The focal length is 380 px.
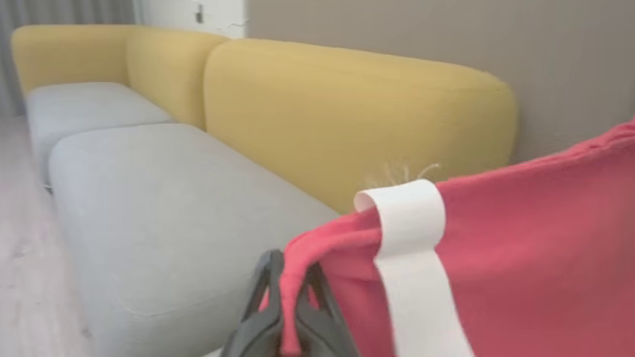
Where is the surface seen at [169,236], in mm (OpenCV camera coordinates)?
(-297, 115, 729)

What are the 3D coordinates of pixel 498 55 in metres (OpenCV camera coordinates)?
(0.423, -0.286, 0.962)

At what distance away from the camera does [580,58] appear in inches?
32.75

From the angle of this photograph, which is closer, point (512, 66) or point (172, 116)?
point (512, 66)

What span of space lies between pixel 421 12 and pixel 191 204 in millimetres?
803

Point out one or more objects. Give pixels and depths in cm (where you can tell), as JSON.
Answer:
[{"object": "grey seat cushions", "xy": [162, 220], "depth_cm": 78.6}, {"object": "yellow backrest", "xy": [348, 111], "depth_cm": 93.8}, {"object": "garment", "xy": [550, 335]}]

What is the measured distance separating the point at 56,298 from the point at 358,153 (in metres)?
0.976

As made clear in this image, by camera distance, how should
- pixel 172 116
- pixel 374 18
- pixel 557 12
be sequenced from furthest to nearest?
1. pixel 172 116
2. pixel 374 18
3. pixel 557 12

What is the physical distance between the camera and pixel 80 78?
2.380 metres

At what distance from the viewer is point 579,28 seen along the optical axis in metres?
0.829

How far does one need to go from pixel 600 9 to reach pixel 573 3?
5.4 cm

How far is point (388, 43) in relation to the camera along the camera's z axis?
1.215m

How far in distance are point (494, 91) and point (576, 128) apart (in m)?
0.205

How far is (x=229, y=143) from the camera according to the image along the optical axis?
1.482 metres

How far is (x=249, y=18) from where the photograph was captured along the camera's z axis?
1.807 metres

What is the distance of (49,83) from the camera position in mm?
2298

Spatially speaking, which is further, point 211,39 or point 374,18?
point 211,39

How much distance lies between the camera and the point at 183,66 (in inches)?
66.22
